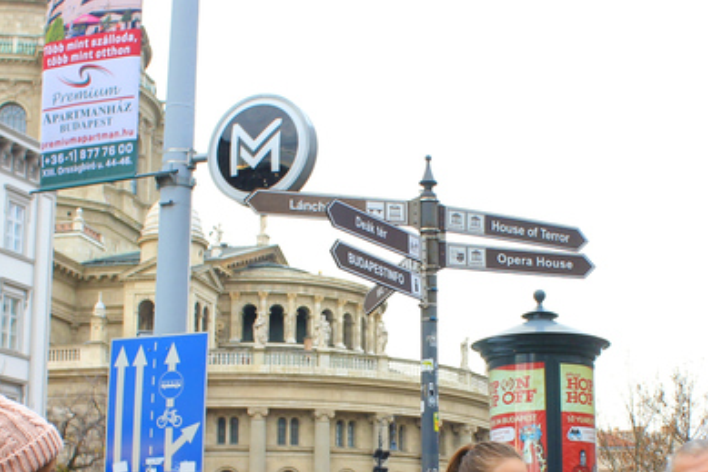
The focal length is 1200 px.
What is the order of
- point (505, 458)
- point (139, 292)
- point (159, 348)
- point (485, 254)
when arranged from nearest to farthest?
point (505, 458), point (159, 348), point (485, 254), point (139, 292)

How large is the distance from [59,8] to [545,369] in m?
6.78

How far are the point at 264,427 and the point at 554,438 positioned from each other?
5988 cm

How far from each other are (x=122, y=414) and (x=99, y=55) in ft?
7.82

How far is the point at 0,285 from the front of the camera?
46.9m

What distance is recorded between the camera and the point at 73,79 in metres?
8.37

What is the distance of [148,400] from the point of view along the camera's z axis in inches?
305

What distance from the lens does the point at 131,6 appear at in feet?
27.3

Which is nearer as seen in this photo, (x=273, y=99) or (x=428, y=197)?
(x=273, y=99)

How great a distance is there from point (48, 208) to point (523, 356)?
40042 mm

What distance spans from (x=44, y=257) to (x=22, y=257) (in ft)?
4.22

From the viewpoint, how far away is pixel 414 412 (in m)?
74.8

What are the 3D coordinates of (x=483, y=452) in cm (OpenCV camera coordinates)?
(43, 72, 393)

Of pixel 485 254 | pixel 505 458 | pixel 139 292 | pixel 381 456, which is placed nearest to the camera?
pixel 505 458

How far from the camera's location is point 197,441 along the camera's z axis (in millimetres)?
7398

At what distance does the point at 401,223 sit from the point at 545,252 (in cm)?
136

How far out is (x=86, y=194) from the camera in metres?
80.6

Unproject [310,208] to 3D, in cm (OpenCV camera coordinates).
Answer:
(-34, -21, 969)

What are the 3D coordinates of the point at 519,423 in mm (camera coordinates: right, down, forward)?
(1826, 2070, 13081)

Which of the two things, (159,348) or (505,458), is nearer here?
(505,458)

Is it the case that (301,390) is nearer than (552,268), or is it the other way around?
(552,268)

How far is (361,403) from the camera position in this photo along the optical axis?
72.8 meters

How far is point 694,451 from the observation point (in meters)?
4.08
